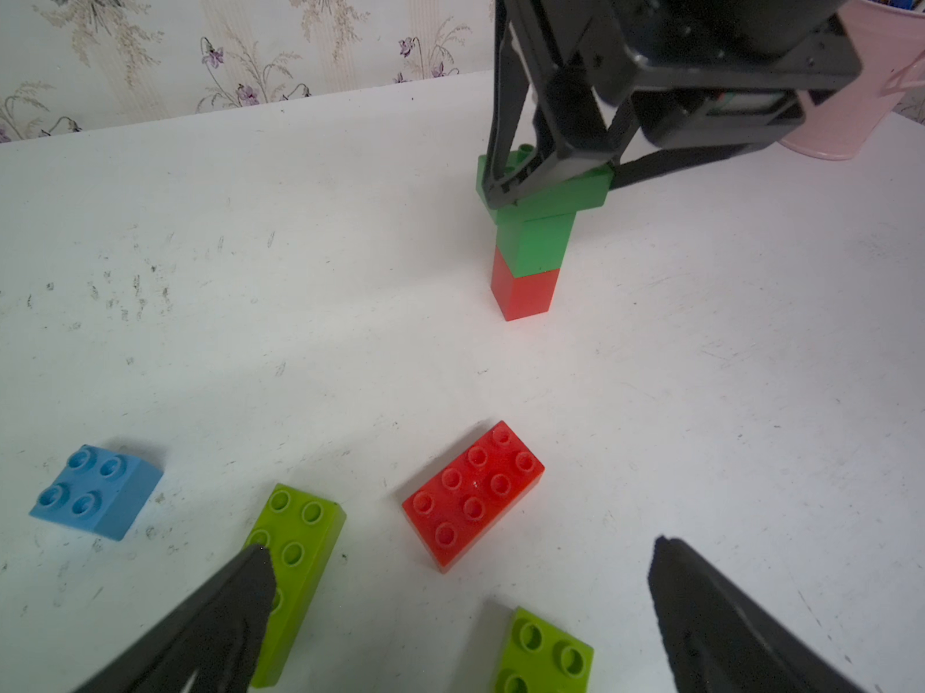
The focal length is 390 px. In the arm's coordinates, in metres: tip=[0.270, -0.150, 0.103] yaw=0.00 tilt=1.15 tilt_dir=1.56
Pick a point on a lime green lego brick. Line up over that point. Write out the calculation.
Lime green lego brick: pixel (297, 525)
Where the gripper would land: (462, 612)
Offset right in the image ~ -0.072 m
Offset up in the image ~ 0.027 m
Image right, in the arm's axes = (cos(yaw), sin(yaw)) = (cos(0.00), sin(0.00)) = (1.000, 0.000)
Image up, in the arm's axes = (-sin(yaw), cos(yaw)) = (0.000, 1.000)
Move = offset right * image right + offset up * image up = -0.072 * (1.000, 0.000) + 0.027 * (0.000, 1.000) = (-0.072, 0.027) m
Target = tip + move = (0.270, -0.150) + (-0.072, 0.027) = (0.198, -0.123) m
Distance to move = sqrt((-0.072)**2 + 0.027**2) = 0.077 m
Already lined up (within 0.02 m)? 0.077 >= 0.02, so no
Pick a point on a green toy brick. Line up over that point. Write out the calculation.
Green toy brick: pixel (532, 241)
Where the gripper would land: (462, 612)
Offset right in the image ~ 0.037 m
Offset up in the image ~ 0.155 m
Image right, in the arm's axes = (cos(yaw), sin(yaw)) = (cos(0.00), sin(0.00)) = (1.000, 0.000)
Image up, in the arm's axes = (-sin(yaw), cos(yaw)) = (0.000, 1.000)
Move = offset right * image right + offset up * image up = 0.037 * (1.000, 0.000) + 0.155 * (0.000, 1.000) = (0.037, 0.155) m
Target = tip + move = (0.270, -0.150) + (0.037, 0.155) = (0.307, 0.005) m
Distance to move = sqrt(0.037**2 + 0.155**2) = 0.159 m
Already lined up (within 0.02 m)? 0.159 >= 0.02, so no
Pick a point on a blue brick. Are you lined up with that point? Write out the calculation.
Blue brick: pixel (97, 496)
Where the gripper would land: (462, 612)
Offset right in the image ~ -0.161 m
Offset up in the image ~ 0.037 m
Image right, in the arm's axes = (cos(yaw), sin(yaw)) = (cos(0.00), sin(0.00)) = (1.000, 0.000)
Image up, in the arm's axes = (-sin(yaw), cos(yaw)) = (0.000, 1.000)
Move = offset right * image right + offset up * image up = -0.161 * (1.000, 0.000) + 0.037 * (0.000, 1.000) = (-0.161, 0.037) m
Target = tip + move = (0.270, -0.150) + (-0.161, 0.037) = (0.109, -0.113) m
Distance to move = sqrt((-0.161)**2 + 0.037**2) = 0.165 m
Lined up (within 0.02 m)? 0.165 >= 0.02, so no
